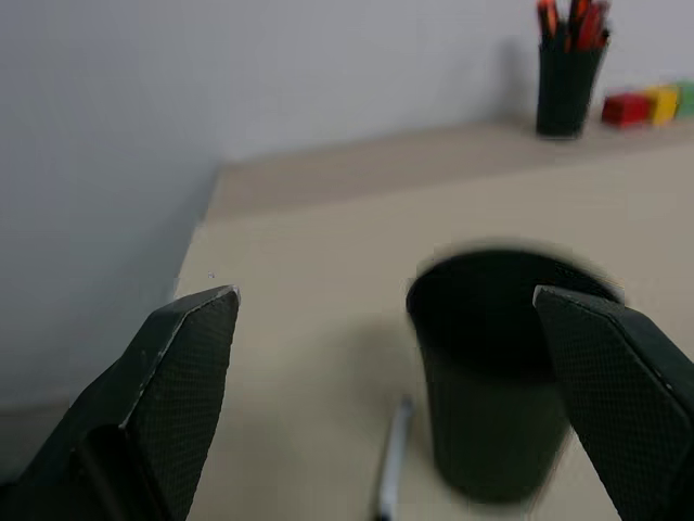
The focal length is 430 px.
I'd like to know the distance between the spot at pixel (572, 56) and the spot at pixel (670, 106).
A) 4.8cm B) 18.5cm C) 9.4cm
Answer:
B
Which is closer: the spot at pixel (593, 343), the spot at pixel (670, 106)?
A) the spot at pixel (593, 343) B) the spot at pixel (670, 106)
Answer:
A
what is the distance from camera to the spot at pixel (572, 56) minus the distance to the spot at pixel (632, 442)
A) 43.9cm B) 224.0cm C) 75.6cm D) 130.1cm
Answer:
A
